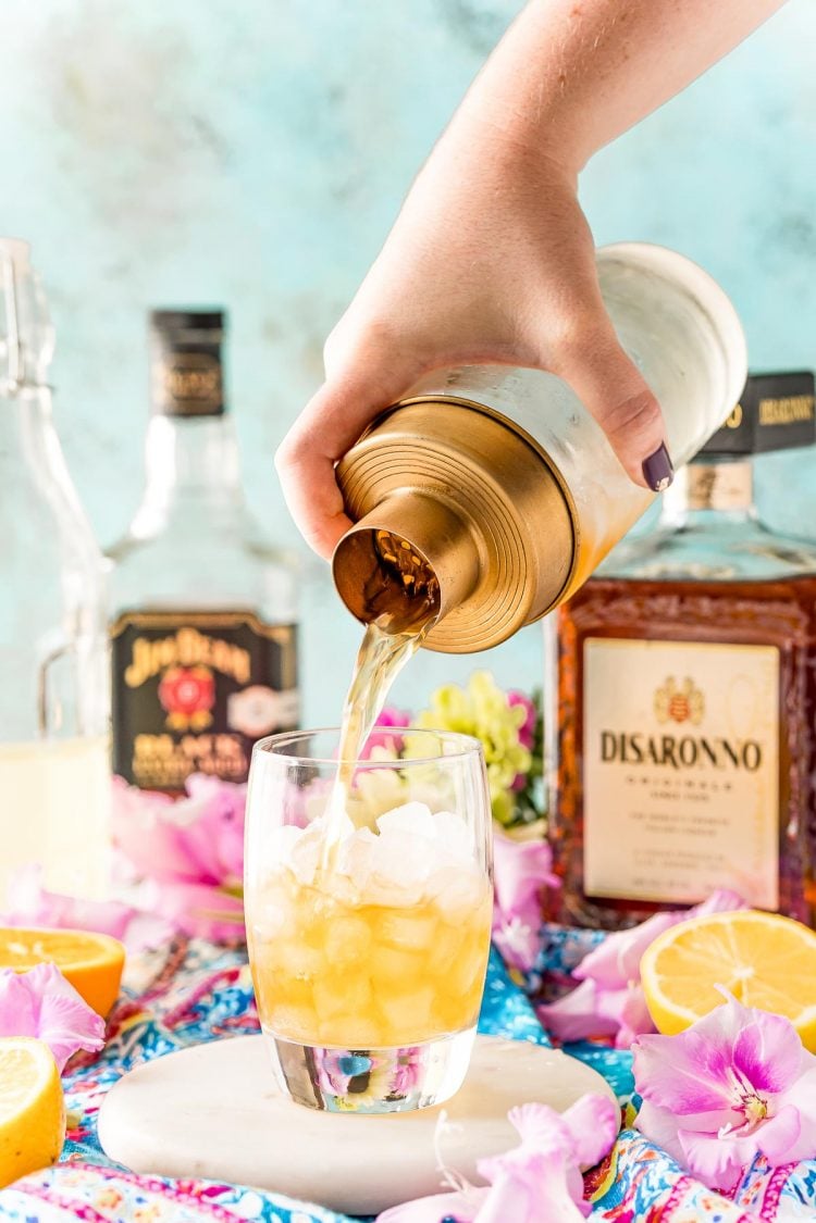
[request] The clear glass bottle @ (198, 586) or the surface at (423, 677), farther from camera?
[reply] The surface at (423, 677) is farther.
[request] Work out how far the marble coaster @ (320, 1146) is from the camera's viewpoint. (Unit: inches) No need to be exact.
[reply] Approximately 30 in.
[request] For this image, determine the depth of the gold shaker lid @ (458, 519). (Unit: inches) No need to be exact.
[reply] Maybe 31 in.
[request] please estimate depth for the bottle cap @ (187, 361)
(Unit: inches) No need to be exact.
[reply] About 47 in.
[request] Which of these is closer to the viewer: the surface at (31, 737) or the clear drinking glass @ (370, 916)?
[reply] That's the clear drinking glass @ (370, 916).
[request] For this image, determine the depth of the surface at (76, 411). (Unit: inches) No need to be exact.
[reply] That's 58 in.
